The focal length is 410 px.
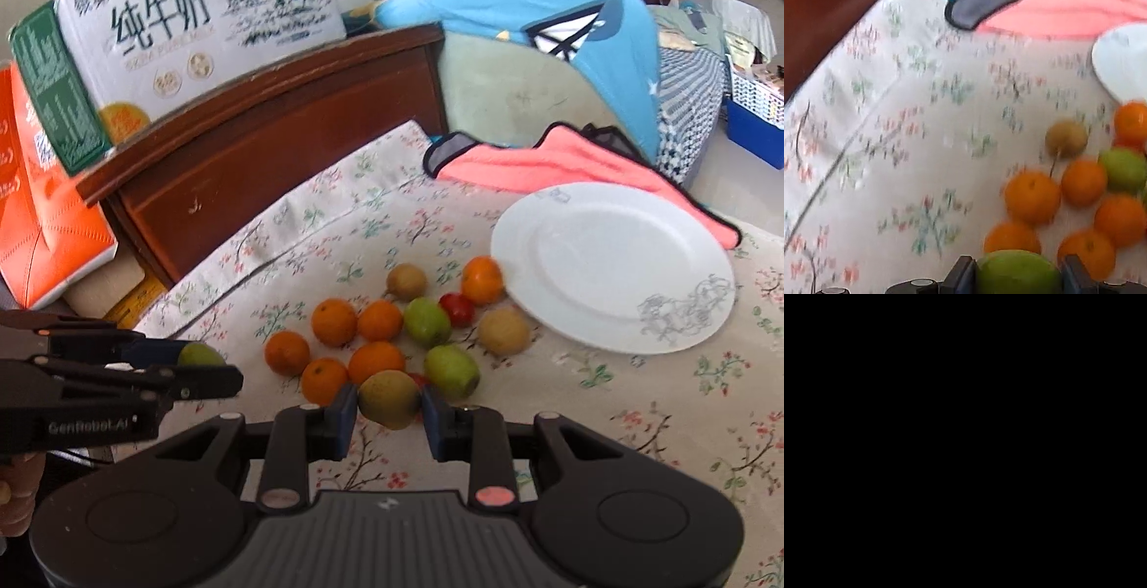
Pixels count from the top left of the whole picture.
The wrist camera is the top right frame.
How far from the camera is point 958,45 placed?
40.2cm

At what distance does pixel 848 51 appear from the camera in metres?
0.329

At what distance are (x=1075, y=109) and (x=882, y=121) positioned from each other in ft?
0.500

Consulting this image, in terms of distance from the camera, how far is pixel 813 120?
0.280m

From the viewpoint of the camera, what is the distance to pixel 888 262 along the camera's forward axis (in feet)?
0.744

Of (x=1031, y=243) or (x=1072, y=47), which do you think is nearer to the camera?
(x=1031, y=243)

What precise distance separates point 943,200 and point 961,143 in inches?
2.08

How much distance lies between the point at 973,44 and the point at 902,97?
106 mm

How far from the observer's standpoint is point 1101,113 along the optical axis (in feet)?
1.031

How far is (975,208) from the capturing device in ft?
0.824

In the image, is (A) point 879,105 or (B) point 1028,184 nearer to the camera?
(B) point 1028,184

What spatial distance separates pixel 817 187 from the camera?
0.264 metres

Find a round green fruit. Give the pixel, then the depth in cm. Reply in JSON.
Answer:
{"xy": [1019, 284], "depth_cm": 12.9}

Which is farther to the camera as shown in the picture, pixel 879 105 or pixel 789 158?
pixel 879 105

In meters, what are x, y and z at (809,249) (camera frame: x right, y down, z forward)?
(-0.099, 0.062, 0.235)

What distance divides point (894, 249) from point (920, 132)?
0.099 metres

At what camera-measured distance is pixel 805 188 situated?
257 mm

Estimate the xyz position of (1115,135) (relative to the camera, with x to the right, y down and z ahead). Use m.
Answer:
(0.113, -0.009, 0.292)
